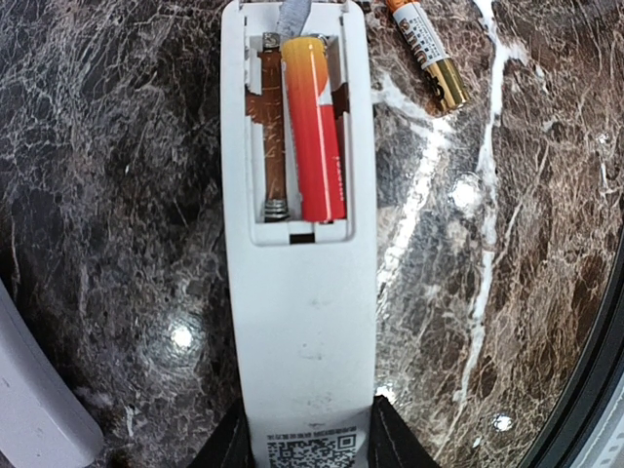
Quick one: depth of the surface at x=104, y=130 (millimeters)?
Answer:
In camera coordinates, the surface at x=104, y=130 has a depth of 89 mm.
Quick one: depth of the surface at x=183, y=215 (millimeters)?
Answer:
In camera coordinates, the surface at x=183, y=215 has a depth of 94 mm.
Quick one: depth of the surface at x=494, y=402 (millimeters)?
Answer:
In camera coordinates, the surface at x=494, y=402 has a depth of 110 mm.
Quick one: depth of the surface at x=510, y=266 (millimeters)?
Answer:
In camera coordinates, the surface at x=510, y=266 has a depth of 105 mm.
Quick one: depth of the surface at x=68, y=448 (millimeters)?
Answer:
In camera coordinates, the surface at x=68, y=448 has a depth of 78 mm.
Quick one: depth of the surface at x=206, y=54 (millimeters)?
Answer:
In camera coordinates, the surface at x=206, y=54 has a depth of 90 mm.
